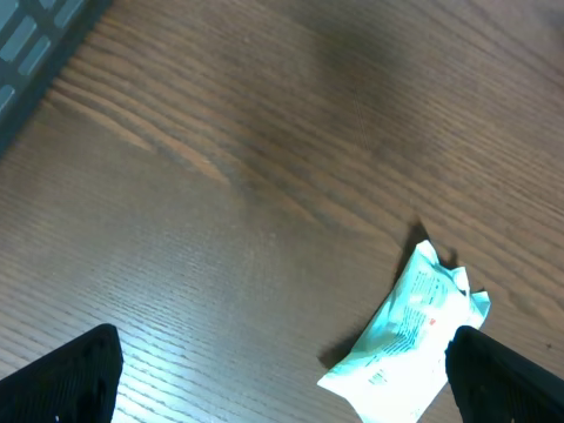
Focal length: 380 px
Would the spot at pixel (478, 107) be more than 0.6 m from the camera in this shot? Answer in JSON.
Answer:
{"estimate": false}
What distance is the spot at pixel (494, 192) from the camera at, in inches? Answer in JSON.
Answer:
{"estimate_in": 12.4}
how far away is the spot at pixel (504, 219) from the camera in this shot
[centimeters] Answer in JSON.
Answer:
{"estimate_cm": 31.4}
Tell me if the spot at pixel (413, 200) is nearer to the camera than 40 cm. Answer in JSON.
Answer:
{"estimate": true}
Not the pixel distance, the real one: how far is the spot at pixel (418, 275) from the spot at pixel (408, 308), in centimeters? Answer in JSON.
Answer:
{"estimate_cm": 2.5}
